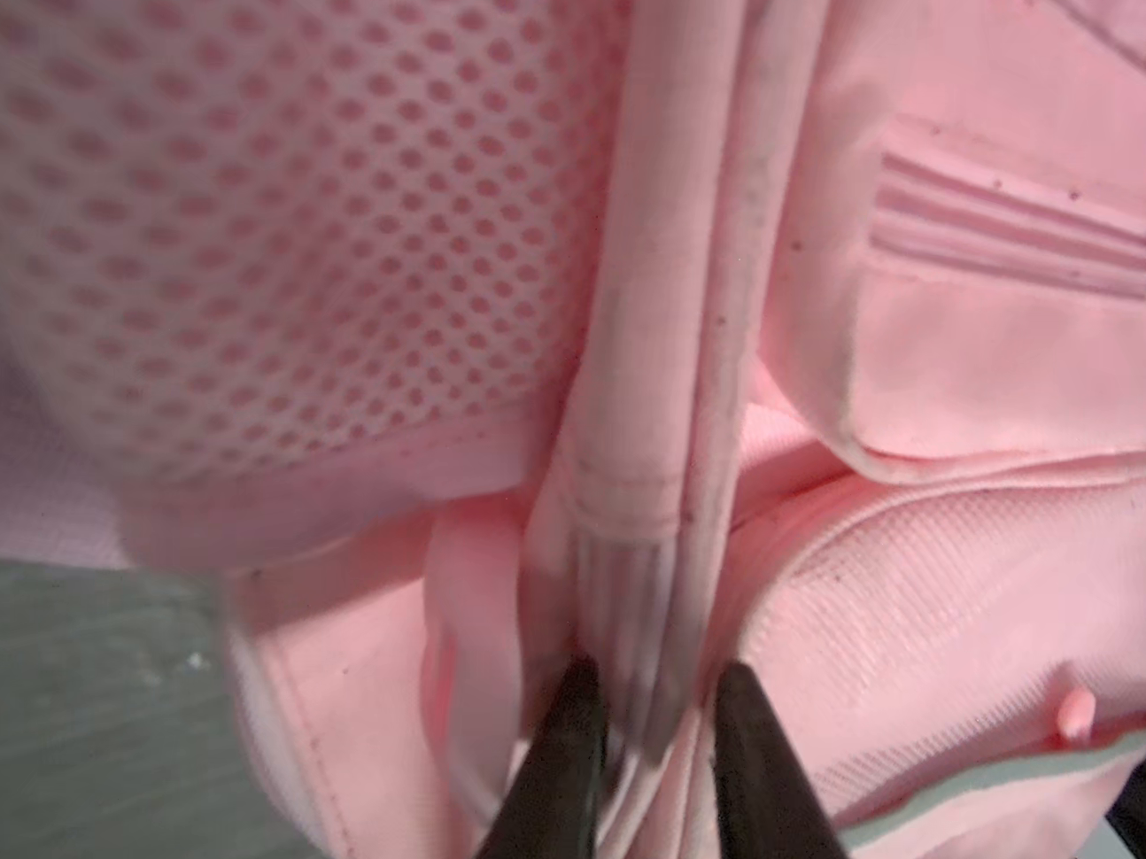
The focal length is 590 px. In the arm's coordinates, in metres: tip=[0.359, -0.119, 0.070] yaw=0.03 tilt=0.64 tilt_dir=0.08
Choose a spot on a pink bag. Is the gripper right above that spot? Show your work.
Pink bag: at (943, 202)
Where the gripper would land: (646, 710)
Gap right in the picture ≈ 0.036 m
Gap up in the picture ≈ 0.072 m
Picture right, in the arm's axes = (cos(yaw), sin(yaw)) = (cos(0.03), sin(0.03)) = (1.000, 0.030)
Picture up, in the arm's axes = (-sin(yaw), cos(yaw)) = (-0.030, 1.000)
Move = gap right · picture right + gap up · picture up = 0.036 · (1.000, 0.030) + 0.072 · (-0.030, 1.000) = (0.034, 0.073) m
New position = tip + move = (0.359, -0.119) + (0.034, 0.073) = (0.393, -0.046) m
Distance to move = √(0.034² + 0.073²) = 0.081 m
Lined up (within 0.02 m)? 0.081 ≥ 0.02, so no
